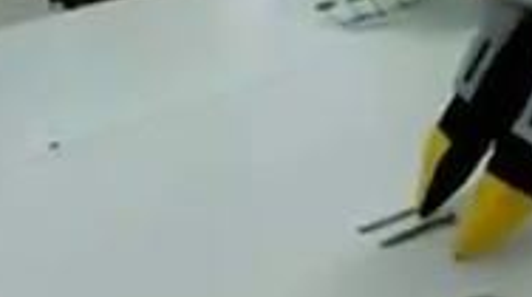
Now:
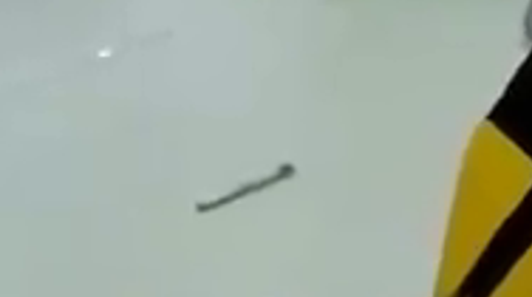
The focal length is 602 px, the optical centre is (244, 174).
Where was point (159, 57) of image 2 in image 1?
[291, 95]
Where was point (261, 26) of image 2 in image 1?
[378, 70]
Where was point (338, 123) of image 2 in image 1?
hidden
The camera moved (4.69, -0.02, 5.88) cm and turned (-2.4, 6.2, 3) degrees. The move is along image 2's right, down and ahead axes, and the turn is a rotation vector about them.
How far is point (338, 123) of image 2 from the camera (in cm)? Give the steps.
In image 1: hidden, so can't triangulate
Depth by eye ~ 33.2 cm
